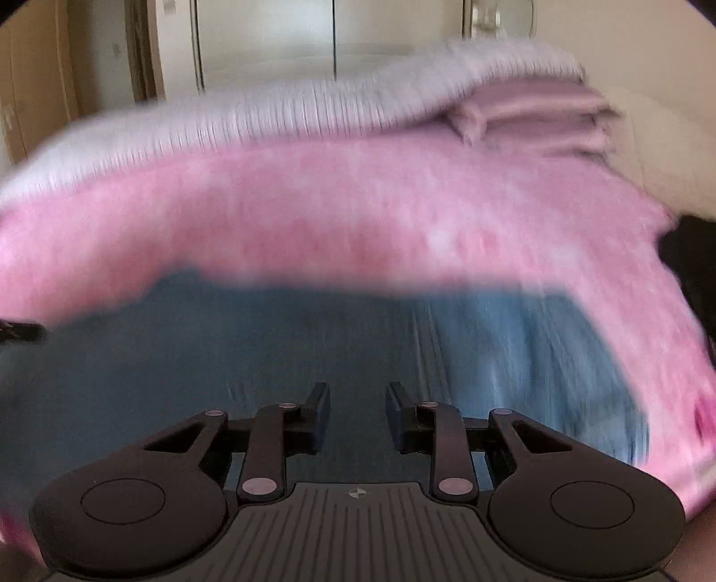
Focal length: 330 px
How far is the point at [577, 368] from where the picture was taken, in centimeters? 15.3 cm
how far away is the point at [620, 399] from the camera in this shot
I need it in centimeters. 12.7 cm
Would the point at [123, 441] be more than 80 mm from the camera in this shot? yes
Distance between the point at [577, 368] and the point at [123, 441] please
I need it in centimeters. 26.7 cm
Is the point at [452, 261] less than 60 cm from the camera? yes
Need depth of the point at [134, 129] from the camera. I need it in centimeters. 62.9 cm
